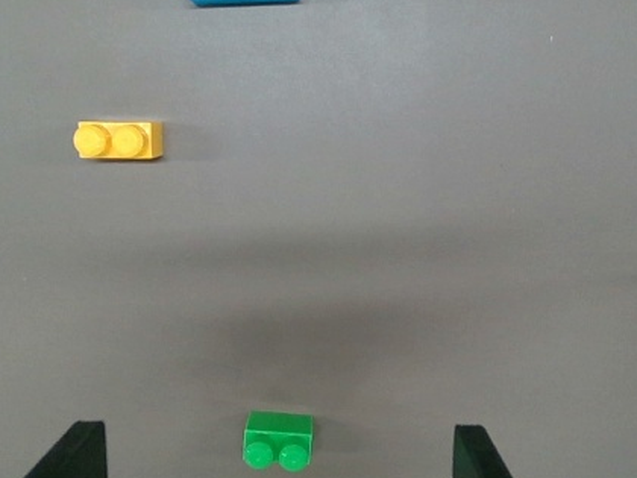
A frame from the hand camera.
If each object's y is its pixel distance from the top edge of the image, which is farther from zero, the yellow block at pixel (97, 140) or the green brick at pixel (279, 436)?
(A) the yellow block
(B) the green brick
Answer: (B)
If a line-scan sensor read this frame column by column starting from the right edge, which would it capture first, the green brick at pixel (279, 436) or the yellow block at pixel (97, 140)?
(A) the yellow block
(B) the green brick
Answer: (B)
Starting at the yellow block at pixel (97, 140) in the picture, which direction, left or right, leads horizontally to the green brick at pixel (279, 436)?
(A) right
(B) left
Answer: (A)
